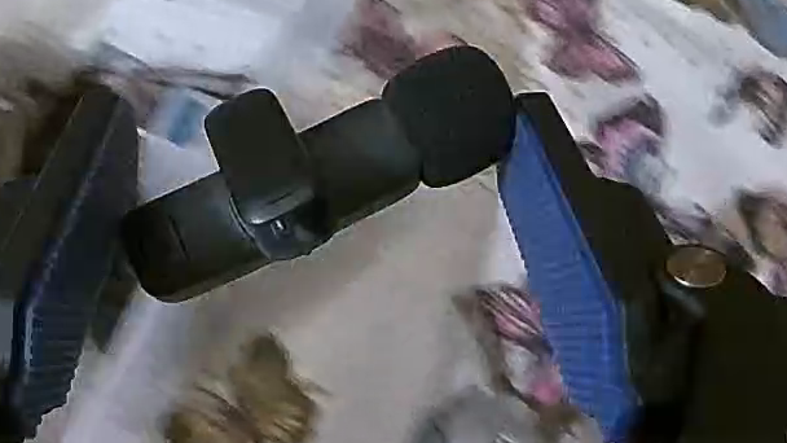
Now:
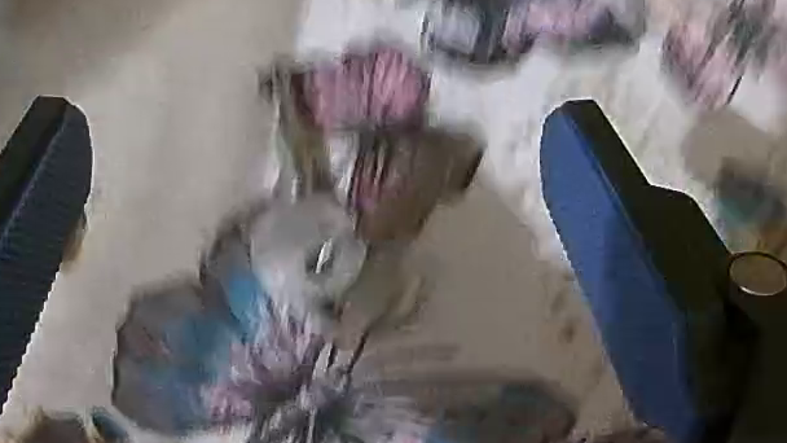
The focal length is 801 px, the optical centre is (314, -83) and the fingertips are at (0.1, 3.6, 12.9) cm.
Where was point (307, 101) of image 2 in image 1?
[491, 313]
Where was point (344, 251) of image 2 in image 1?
[523, 435]
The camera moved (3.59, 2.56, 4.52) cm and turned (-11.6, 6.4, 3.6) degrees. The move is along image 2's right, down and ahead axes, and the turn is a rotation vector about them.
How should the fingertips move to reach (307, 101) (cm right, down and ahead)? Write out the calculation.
In image 1: (491, 313)
Lens distortion: too large to triangulate
Depth by eye ≈ 19.1 cm
Right of the camera = (x - centre x) × depth / focal length = (307 - 314) × 19.1 / 801 = -0.2 cm
Down from the camera = (y - centre y) × depth / focal length = (101 - (-83)) × 19.1 / 801 = 4.4 cm
From the fingertips = (right, down, depth) - fingertips = (-0.2, 4.4, 19.1) - (0.1, 3.6, 12.9) = (-0.3, 0.8, 6.2) cm
Between the fingers? no
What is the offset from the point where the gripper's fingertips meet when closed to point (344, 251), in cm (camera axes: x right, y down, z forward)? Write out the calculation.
In image 1: (523, 435)
Lens distortion: too large to triangulate
Depth by eye ≈ 16.7 cm
Right of the camera ≈ 0.7 cm
Down from the camera ≈ 7.4 cm
From the fingertips = (right, down, depth) - fingertips = (0.7, 7.4, 16.7) - (0.1, 3.6, 12.9) = (0.6, 3.8, 3.8) cm
Between the fingers? no
